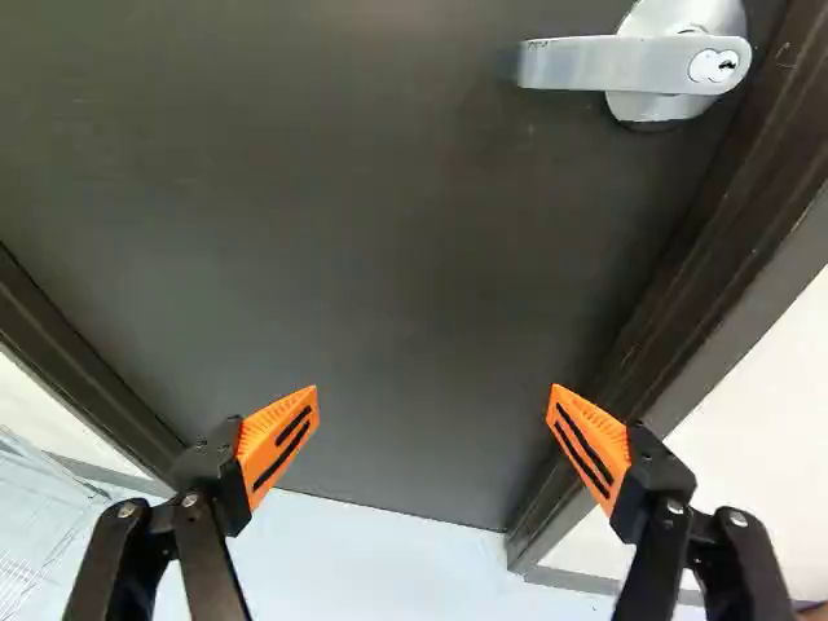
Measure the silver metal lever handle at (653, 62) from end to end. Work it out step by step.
Real span ≈ 12.3 cm
Edge pixels: (516, 58), (748, 66)
Span in the image = √((748 - 516)² + (66 - 58)²) = 232 px
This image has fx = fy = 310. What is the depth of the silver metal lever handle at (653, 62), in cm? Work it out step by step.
Distance from the camera = focal length × real span / span in the image = 310 × 12.3 / 232 = 16.4 cm
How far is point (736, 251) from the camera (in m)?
0.214
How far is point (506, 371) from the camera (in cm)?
42.4
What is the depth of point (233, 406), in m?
0.632
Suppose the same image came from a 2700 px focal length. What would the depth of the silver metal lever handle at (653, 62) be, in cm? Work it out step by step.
Distance from the camera = focal length × real span / span in the image = 2700 × 12.3 / 232 = 143.1 cm
